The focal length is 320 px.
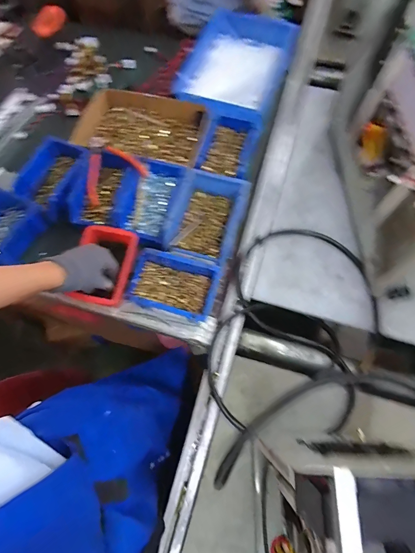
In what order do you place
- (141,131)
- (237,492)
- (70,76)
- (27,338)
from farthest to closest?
(27,338) > (70,76) > (141,131) > (237,492)

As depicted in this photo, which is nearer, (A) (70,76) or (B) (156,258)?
(B) (156,258)

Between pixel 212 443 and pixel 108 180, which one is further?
pixel 108 180

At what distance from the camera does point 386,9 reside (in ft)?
1.882

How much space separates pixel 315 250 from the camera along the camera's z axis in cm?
67.1

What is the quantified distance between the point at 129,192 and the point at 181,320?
0.275 meters

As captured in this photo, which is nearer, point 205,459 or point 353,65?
point 205,459

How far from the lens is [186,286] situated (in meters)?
0.604

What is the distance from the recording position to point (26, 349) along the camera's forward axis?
118.8 cm

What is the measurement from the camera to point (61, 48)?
867 millimetres

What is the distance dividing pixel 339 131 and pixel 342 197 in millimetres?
156

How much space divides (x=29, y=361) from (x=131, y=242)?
857 millimetres

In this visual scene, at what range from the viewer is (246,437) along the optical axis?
542 mm

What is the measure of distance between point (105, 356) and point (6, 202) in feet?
2.402

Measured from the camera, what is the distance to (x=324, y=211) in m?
0.709

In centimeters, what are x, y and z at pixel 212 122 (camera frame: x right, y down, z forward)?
(1.0, -32.7, 69.4)

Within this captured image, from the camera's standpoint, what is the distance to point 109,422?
1.541 feet

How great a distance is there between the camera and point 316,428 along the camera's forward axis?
53.9 cm

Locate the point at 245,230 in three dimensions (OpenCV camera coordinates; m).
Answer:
(0.082, -0.098, 0.689)

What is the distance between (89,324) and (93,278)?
21.19 inches

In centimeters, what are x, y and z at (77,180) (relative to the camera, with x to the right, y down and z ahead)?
(-25.6, -18.8, 64.0)

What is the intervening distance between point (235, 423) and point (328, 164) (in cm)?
59.3

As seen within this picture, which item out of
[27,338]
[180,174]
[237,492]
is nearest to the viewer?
[237,492]
